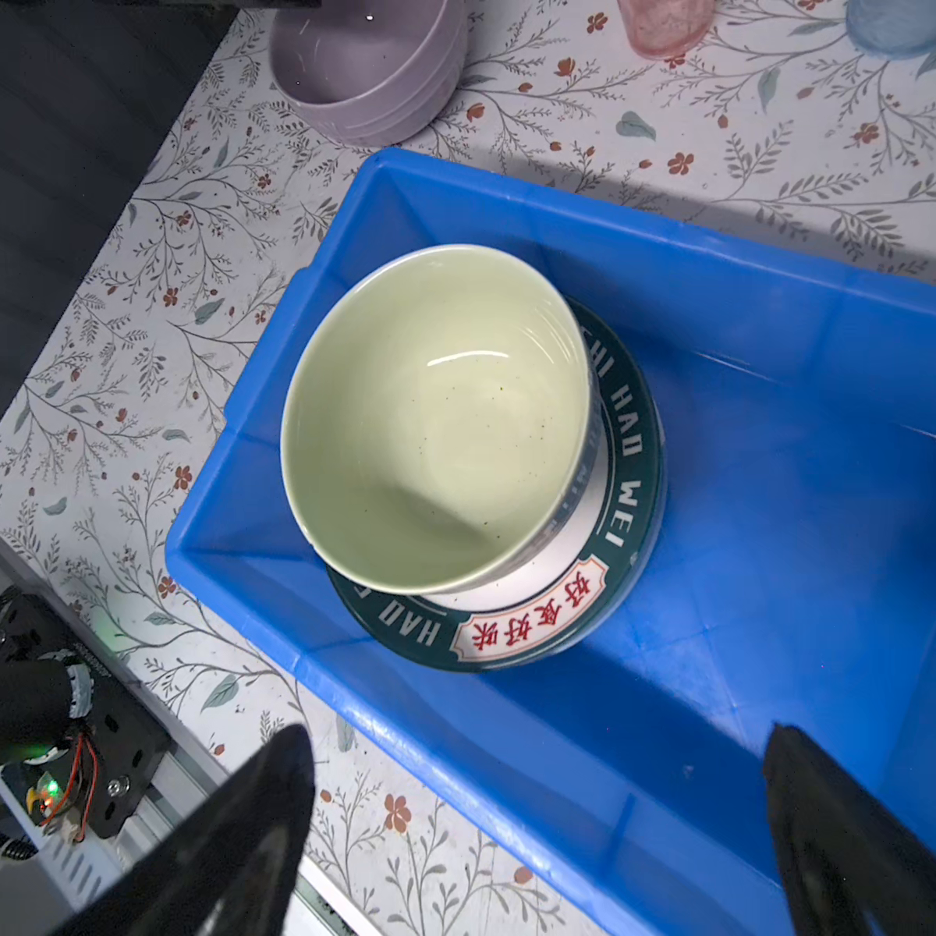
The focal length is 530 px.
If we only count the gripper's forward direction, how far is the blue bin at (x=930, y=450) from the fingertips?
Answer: About 17.0 cm along the axis.
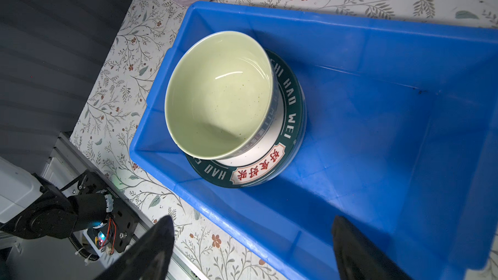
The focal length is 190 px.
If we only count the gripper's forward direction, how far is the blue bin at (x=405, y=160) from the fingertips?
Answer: About 11.4 cm along the axis.
